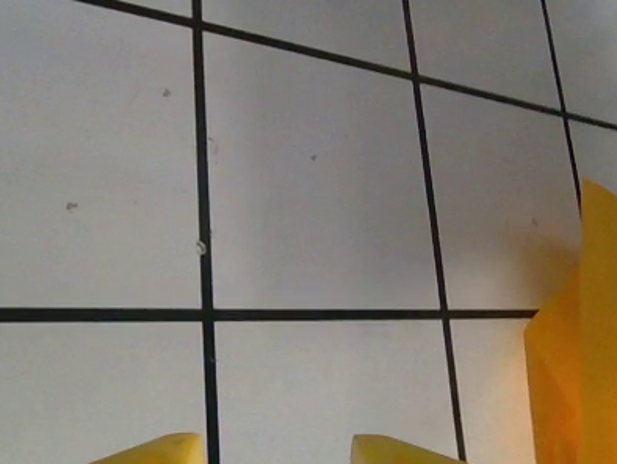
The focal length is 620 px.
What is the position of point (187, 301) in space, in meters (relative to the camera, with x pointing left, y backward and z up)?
(0.037, -0.186, -0.021)

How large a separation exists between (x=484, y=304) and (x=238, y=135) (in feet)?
0.403

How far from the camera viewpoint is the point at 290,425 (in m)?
0.196

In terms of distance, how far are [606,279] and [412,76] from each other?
11.1cm

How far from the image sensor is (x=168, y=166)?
0.635 ft

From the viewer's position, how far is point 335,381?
0.209 meters

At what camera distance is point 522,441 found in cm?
25.0

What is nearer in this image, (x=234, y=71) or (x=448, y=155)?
(x=234, y=71)

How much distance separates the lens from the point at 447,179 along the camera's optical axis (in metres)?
0.262

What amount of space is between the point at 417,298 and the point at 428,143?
0.067 m

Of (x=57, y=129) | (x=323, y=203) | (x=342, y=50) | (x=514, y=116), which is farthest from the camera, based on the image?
(x=514, y=116)

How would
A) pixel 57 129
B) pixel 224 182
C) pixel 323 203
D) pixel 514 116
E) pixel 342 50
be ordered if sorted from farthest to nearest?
1. pixel 514 116
2. pixel 342 50
3. pixel 323 203
4. pixel 224 182
5. pixel 57 129

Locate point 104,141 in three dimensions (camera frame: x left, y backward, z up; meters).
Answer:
(0.062, -0.184, 0.027)

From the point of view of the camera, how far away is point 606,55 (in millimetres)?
358

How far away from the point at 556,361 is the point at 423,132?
0.347 feet

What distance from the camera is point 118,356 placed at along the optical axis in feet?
0.562

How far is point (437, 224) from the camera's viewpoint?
25.3 cm

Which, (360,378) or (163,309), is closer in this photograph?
(163,309)

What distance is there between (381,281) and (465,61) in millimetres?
120

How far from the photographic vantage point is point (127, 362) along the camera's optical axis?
172 millimetres

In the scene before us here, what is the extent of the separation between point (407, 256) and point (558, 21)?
183 millimetres

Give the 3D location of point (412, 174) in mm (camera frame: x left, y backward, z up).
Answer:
(-41, -252, 23)

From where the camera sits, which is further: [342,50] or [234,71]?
[342,50]
